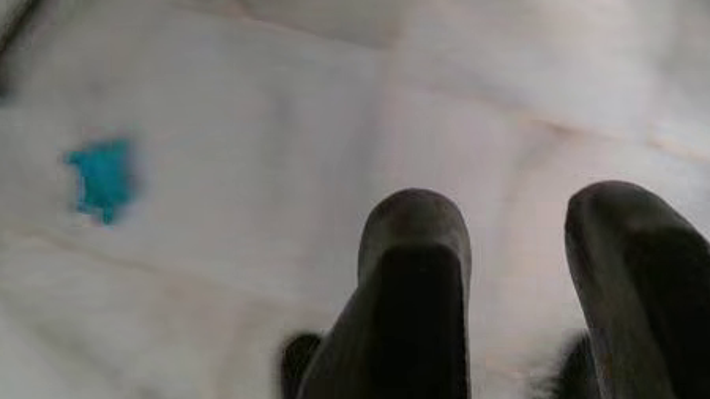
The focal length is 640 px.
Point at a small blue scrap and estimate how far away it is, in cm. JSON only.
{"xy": [104, 166], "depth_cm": 73.9}
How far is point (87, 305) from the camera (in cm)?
70.6
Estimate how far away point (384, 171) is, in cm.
65.2
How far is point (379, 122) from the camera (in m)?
0.663
